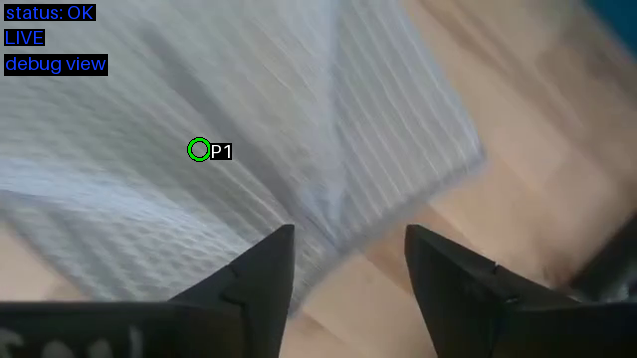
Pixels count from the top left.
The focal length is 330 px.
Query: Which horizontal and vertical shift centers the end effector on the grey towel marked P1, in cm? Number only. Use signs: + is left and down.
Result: [6.9, -1.5]
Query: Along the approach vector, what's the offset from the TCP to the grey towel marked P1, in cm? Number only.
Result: 5.5
